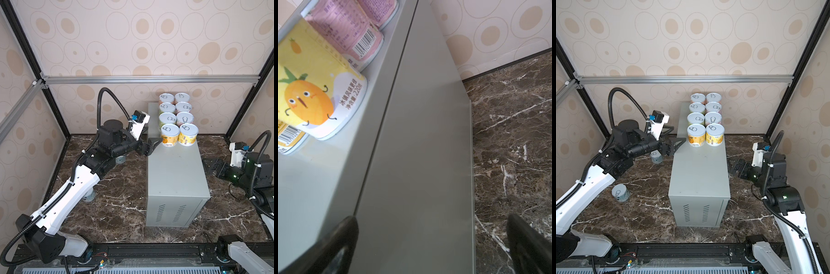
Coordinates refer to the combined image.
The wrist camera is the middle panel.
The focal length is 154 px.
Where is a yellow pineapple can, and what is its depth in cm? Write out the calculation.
Pixel: (300, 83)
Edges: (279, 119), (334, 48)
Size in pixels = √((334 - 279)² + (119 - 48)²) = 90 px
Real size ≈ 6.7 cm
Depth = focal length × real size / size in pixels = 154 × 6.7 / 90 = 11.5 cm
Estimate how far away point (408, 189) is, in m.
0.17
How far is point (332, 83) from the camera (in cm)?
12.1
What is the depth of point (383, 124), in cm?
14.7
